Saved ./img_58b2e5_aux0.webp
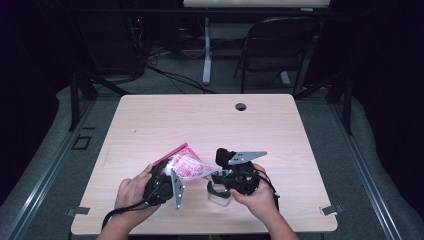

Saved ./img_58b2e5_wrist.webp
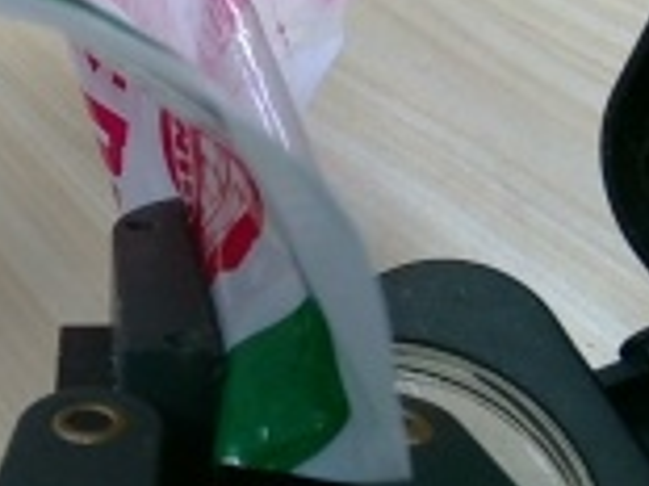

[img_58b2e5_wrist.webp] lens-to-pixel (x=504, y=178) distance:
10.3 in
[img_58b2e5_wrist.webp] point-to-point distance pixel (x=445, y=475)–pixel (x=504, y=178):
7.8 in
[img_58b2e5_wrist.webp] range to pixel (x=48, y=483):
2.5 in
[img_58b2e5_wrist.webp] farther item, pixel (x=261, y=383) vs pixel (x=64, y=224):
pixel (x=64, y=224)
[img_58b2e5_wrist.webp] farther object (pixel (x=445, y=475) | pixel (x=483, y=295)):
pixel (x=483, y=295)
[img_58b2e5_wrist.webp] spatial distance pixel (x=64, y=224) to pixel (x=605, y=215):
5.8 in
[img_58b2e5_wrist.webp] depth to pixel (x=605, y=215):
9.9 in
